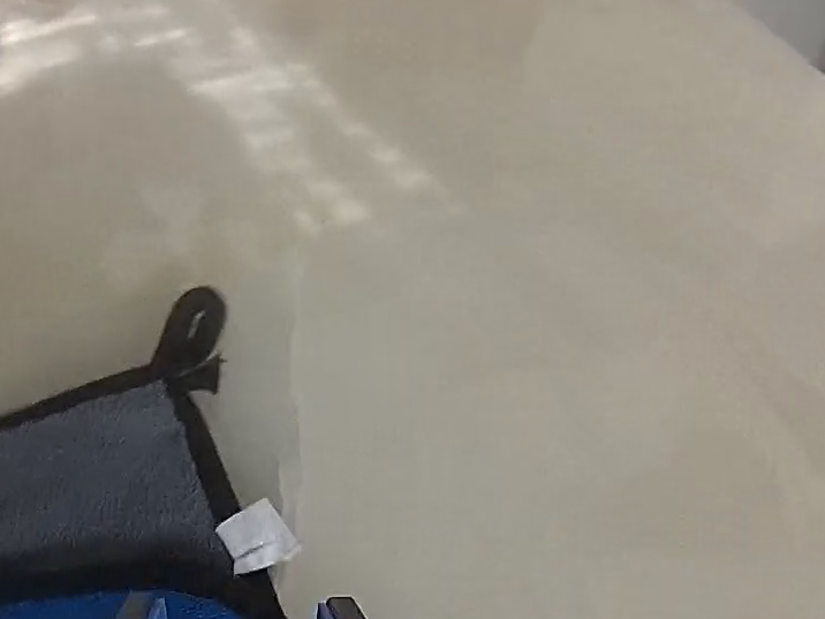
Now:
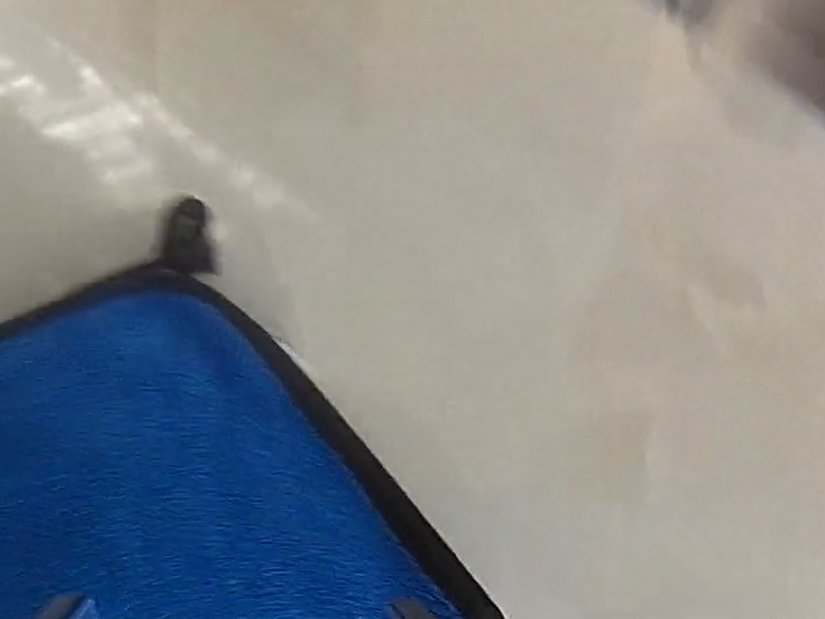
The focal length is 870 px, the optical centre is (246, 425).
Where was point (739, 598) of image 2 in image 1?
out of view
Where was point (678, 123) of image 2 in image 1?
[818, 218]
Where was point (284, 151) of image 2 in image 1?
[353, 218]
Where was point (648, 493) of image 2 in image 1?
out of view
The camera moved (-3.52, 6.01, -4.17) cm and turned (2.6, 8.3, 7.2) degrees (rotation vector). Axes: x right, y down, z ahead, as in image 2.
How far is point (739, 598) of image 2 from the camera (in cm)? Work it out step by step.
Same point in image 1: out of view, so can't triangulate
Estimated depth ≈ 26.3 cm
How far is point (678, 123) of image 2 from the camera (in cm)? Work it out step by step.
Same point in image 1: (818, 218)
Lens distortion: too large to triangulate
Estimated depth ≈ 45.9 cm
